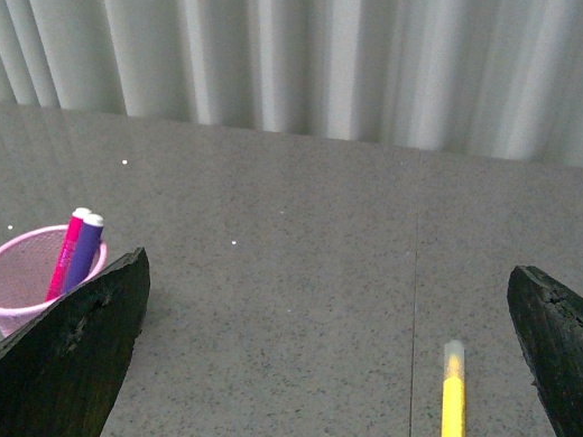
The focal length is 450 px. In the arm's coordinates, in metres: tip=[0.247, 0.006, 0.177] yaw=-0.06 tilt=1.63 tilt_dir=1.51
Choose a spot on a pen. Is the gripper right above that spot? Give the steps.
Pen: at (75, 221)
Going straight down, the gripper lands: below the picture
Offset right in the picture ≈ -0.177 m
Offset up in the picture ≈ 0.202 m
Picture right, in the arm's axes = (cos(yaw), sin(yaw)) = (cos(-0.06), sin(-0.06)) = (0.998, -0.060)
Picture up, in the arm's axes = (-sin(yaw), cos(yaw)) = (0.060, 0.998)
Move = offset right × picture right + offset up × picture up = -0.177 × (0.998, -0.060) + 0.202 × (0.060, 0.998) = (-0.165, 0.212) m
Target = tip + move = (0.247, 0.006) + (-0.165, 0.212) = (0.082, 0.218) m
Length of the move = √((-0.165)² + 0.212²) = 0.269 m
Lined up (within 0.02 m)? 0.269 ≥ 0.02, so no
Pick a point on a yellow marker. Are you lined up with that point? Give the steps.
Yellow marker: at (454, 389)
Going straight down, the gripper lands: below the picture
Offset right in the picture ≈ 0.103 m
Offset up in the picture ≈ 0.142 m
Picture right, in the arm's axes = (cos(yaw), sin(yaw)) = (cos(-0.06), sin(-0.06)) = (0.998, -0.060)
Picture up, in the arm's axes = (-sin(yaw), cos(yaw)) = (0.060, 0.998)
Move = offset right × picture right + offset up × picture up = 0.103 × (0.998, -0.060) + 0.142 × (0.060, 0.998) = (0.111, 0.136) m
Target = tip + move = (0.247, 0.006) + (0.111, 0.136) = (0.358, 0.142) m
Length of the move = √(0.111² + 0.136²) = 0.176 m
Lined up (within 0.02 m)? 0.176 ≥ 0.02, so no
